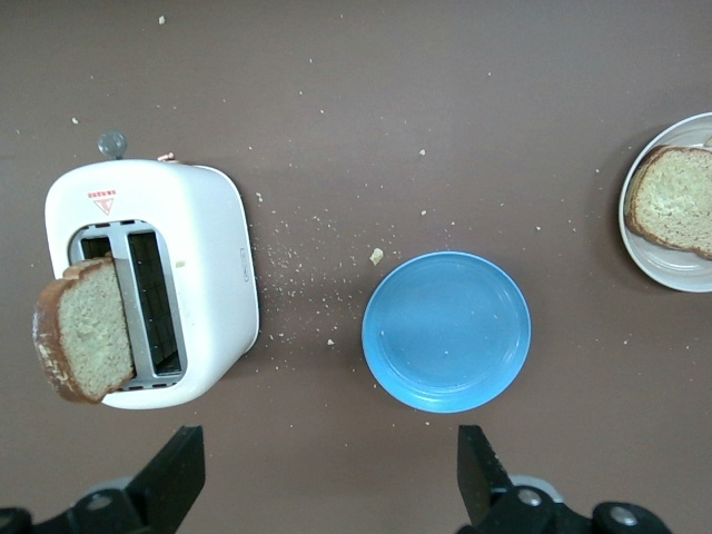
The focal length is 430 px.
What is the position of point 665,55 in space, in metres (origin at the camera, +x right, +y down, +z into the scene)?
(0.339, -0.240, 0.474)

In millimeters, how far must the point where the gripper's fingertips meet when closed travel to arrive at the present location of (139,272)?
289

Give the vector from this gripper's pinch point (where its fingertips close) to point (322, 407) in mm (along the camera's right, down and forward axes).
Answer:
(-38, 113, 392)

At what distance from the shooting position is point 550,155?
495 mm

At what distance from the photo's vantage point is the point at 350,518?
582 mm

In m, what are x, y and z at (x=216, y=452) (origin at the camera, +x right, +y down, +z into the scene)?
(-0.191, 0.241, 0.572)

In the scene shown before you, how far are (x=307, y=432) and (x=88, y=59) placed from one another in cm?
52.1

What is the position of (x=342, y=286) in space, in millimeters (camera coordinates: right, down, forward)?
(-22, 18, 529)

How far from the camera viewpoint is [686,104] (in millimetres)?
482

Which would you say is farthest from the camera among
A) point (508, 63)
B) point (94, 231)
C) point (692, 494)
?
point (692, 494)

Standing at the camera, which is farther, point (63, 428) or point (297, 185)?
point (63, 428)

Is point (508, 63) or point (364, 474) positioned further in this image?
point (364, 474)

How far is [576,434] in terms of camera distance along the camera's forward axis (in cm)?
55.2

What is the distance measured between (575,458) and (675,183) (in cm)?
36.0

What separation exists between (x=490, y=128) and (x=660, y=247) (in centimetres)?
24.4

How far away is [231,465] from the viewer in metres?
0.575

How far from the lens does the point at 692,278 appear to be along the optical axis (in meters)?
0.502

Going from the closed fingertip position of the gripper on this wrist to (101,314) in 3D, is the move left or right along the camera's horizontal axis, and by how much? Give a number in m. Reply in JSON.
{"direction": "left", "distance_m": 0.200}

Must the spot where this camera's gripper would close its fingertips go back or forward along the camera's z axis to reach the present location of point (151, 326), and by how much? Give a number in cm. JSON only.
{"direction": "forward", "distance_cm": 22.8}

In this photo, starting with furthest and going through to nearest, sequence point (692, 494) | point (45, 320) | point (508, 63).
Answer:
1. point (692, 494)
2. point (508, 63)
3. point (45, 320)

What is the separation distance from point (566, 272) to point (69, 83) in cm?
62.7

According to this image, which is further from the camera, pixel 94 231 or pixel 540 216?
pixel 540 216

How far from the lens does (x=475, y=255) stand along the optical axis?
0.516 m

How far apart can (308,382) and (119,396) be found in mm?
227

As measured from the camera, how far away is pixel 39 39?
49.0cm

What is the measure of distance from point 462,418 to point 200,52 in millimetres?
543

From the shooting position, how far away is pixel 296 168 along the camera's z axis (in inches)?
19.94
